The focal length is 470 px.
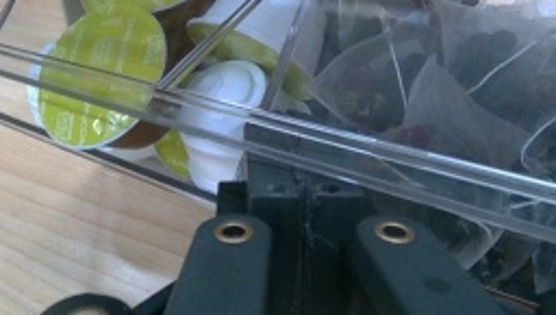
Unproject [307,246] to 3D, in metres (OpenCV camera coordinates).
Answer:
(0.005, 0.015, 0.083)

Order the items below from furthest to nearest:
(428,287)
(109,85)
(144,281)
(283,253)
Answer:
(144,281)
(109,85)
(283,253)
(428,287)

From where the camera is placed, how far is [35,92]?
0.527ft

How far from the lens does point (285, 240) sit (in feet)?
0.271

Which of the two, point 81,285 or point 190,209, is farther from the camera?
point 190,209

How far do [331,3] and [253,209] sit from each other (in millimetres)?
108

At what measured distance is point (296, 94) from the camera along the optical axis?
0.162 metres

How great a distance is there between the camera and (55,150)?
0.267m

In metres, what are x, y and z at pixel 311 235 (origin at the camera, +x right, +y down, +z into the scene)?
(0.006, 0.013, 0.082)

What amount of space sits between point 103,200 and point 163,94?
11.6 cm

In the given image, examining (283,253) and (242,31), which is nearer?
(283,253)

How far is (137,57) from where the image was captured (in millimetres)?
150

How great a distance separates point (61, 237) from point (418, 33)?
0.603 feet

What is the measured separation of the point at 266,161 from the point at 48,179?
20.1cm

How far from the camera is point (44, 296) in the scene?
0.204 meters

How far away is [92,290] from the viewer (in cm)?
20.3

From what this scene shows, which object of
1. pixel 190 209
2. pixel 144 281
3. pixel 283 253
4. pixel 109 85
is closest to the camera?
pixel 283 253

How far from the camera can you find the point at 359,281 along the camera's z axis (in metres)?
0.077

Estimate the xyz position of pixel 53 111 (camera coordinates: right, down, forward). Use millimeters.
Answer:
(-76, -15, 154)

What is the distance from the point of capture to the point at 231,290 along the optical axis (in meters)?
0.061

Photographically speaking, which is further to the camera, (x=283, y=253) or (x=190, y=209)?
(x=190, y=209)

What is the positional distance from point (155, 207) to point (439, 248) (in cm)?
17.9

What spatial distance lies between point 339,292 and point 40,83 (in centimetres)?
12.8
